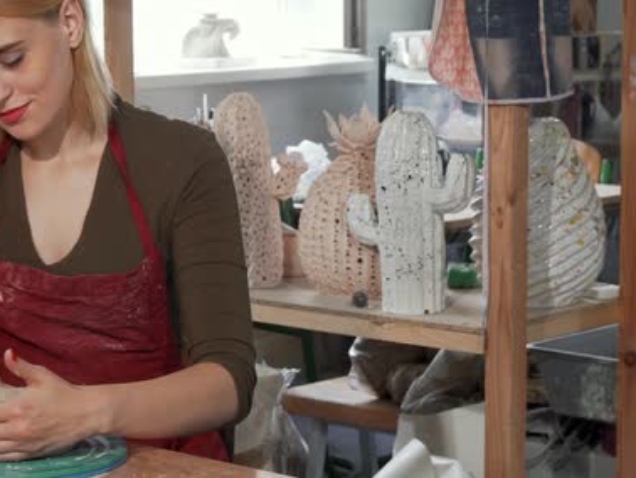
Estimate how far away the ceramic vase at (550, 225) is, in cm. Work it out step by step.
Opposite edges: (537, 117), (537, 310)
Real size ~ 29.2 cm
Apparent size = 310 - 117 = 193 px
Focal length ~ 1540 px
Distance = focal length * real size / apparent size = 1540 * 29.2 / 193 = 233.0 cm
